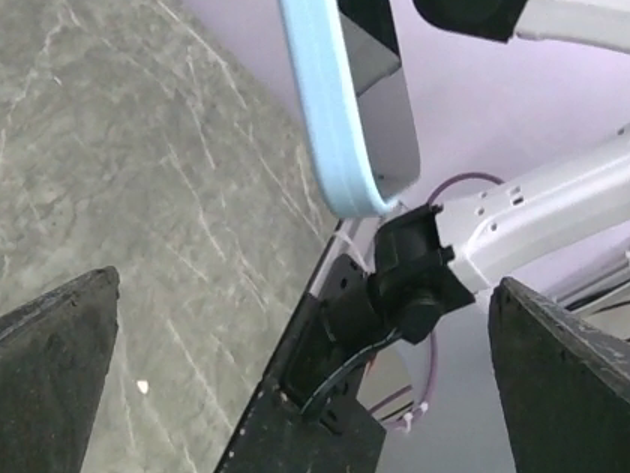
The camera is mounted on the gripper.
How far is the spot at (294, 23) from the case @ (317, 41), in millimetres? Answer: 6 mm
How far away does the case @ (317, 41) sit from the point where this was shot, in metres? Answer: 0.127 m
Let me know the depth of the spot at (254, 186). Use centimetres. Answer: 64.1 cm
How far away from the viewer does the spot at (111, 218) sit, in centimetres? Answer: 49.1 cm
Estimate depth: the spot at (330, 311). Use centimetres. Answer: 57.6 cm
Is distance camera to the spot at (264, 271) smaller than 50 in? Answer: yes
